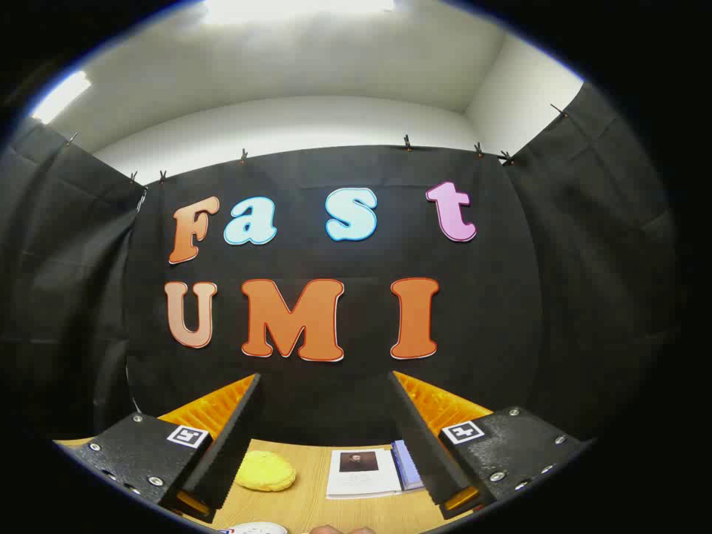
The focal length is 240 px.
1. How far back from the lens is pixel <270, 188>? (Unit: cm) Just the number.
101.9
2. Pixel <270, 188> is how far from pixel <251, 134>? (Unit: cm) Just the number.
68.6
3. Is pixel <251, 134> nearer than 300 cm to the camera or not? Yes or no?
yes
